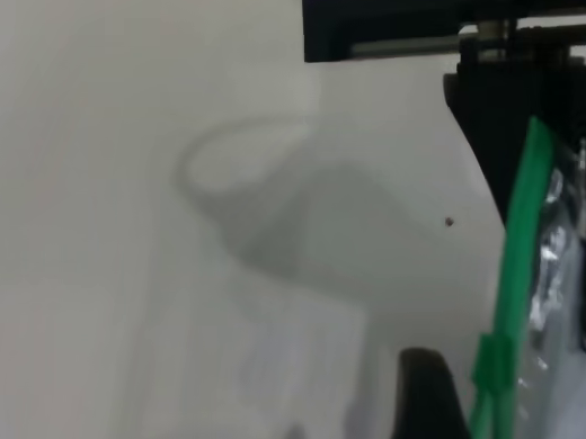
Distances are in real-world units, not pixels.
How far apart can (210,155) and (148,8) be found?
84 millimetres

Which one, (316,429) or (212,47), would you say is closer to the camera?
(316,429)

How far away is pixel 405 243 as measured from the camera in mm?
303

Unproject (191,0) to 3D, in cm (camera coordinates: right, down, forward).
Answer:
(-4.9, -10.7, 34.3)

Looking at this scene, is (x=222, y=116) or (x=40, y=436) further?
(x=222, y=116)

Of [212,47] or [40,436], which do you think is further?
[212,47]

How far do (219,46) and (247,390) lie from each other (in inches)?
6.41

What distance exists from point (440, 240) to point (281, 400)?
0.099 meters

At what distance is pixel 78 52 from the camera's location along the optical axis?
1.082 feet

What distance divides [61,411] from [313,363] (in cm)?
10.0

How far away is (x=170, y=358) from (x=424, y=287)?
0.364 ft

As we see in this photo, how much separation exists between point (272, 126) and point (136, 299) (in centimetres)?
10.0

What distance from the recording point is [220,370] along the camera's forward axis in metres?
0.280

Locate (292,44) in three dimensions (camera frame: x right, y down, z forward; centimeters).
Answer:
(0.0, -8.5, 33.7)

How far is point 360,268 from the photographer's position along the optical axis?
298 millimetres

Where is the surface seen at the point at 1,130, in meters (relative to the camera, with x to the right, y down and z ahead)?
(-0.129, -0.040, 0.314)

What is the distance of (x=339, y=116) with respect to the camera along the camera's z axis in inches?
12.75

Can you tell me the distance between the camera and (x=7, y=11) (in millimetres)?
336

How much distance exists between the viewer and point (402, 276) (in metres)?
0.298

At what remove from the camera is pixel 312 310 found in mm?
291

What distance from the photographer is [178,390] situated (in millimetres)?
276
